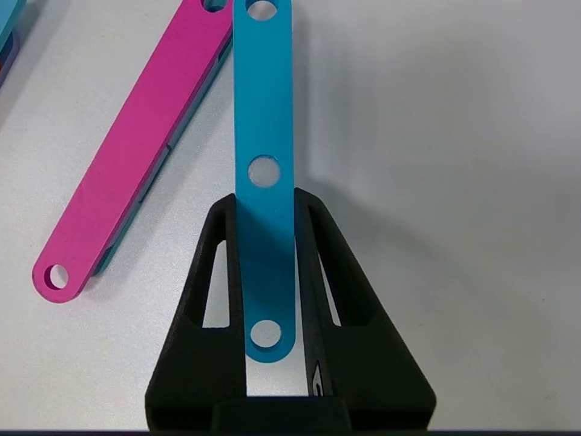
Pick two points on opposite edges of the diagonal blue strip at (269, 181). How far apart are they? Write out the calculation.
Real size ≈ 1.8 cm
Opposite edges: (235, 181), (294, 181)
Apparent size = 294 - 235 = 59 px
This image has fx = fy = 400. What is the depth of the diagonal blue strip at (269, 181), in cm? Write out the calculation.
Depth = focal length · real size / apparent size = 400 · 1.8 / 59 = 12.2 cm
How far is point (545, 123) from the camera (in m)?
0.130
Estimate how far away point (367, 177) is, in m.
0.138
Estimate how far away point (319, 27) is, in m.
0.139
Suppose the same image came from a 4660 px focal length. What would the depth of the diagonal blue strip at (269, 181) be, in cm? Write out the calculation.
Depth = focal length · real size / apparent size = 4660 · 1.8 / 59 = 142.2 cm
